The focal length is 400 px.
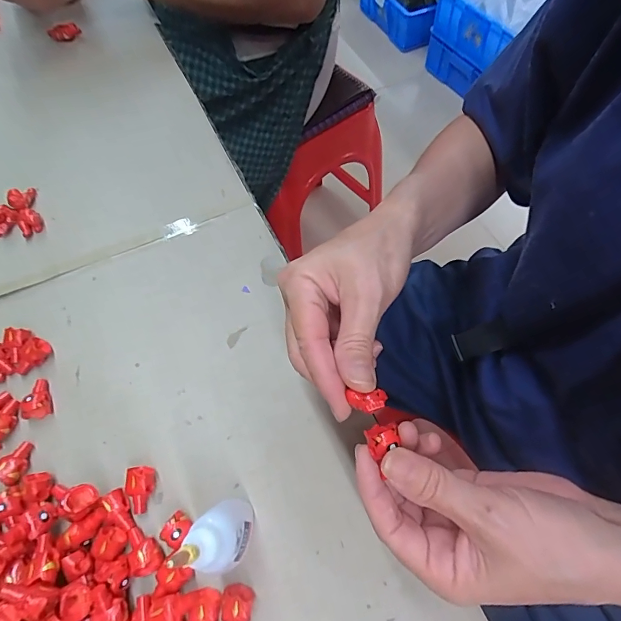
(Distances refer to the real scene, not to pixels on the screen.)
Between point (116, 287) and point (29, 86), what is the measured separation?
358 mm

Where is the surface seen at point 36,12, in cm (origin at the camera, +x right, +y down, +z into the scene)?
(-30.9, -33.6, 45.6)

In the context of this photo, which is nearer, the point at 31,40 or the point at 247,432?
the point at 247,432

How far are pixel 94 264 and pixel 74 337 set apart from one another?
62mm

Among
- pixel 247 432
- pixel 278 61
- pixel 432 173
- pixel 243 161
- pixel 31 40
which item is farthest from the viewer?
pixel 243 161

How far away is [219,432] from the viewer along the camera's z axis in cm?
26.5

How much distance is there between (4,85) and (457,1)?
1.34 m

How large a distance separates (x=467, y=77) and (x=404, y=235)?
1.40 meters

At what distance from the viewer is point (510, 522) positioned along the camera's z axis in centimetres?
17.6

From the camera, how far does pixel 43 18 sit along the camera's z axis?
46.3 centimetres

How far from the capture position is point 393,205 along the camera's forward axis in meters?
0.25

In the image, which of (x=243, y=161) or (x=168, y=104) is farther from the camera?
(x=243, y=161)

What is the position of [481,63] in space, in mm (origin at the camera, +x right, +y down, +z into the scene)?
(545, -786, 1287)

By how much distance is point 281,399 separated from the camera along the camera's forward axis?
27.2cm

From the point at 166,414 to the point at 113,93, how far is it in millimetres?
444

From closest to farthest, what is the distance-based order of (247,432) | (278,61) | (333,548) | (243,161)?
1. (333,548)
2. (247,432)
3. (278,61)
4. (243,161)

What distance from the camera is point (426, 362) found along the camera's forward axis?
45.6cm

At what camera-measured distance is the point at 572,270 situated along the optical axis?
0.23 metres

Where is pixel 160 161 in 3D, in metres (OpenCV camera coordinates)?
(-0.224, -0.223, 0.604)

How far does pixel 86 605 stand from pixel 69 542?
1.37 inches

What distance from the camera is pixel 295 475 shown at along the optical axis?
25.4cm

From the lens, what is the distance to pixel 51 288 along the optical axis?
317mm

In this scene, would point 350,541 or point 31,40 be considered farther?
point 31,40
